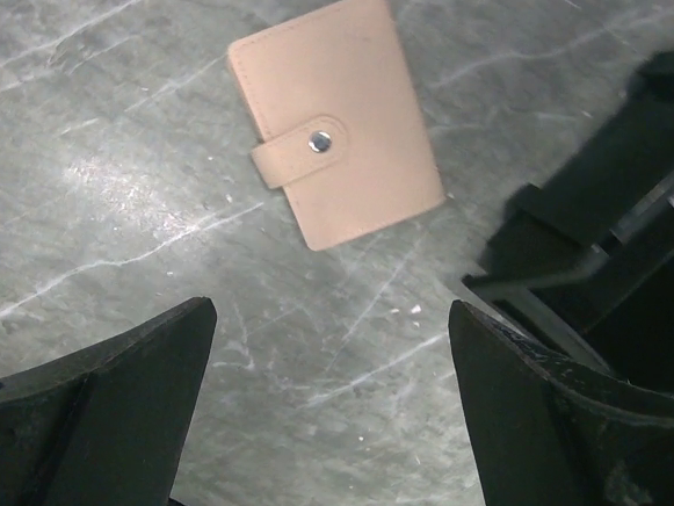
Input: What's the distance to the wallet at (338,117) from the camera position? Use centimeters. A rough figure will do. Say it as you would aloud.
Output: Twenty-one centimetres.
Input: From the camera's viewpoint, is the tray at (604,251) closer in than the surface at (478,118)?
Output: Yes.
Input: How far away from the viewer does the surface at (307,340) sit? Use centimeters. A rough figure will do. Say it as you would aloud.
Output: Twenty-eight centimetres.
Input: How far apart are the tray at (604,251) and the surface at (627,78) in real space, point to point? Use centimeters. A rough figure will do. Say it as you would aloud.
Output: Twelve centimetres.
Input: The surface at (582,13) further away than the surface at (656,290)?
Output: No.
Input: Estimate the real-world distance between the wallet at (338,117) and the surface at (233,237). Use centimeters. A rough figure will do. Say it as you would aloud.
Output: Nine centimetres.
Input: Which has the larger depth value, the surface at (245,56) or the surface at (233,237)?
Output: The surface at (233,237).
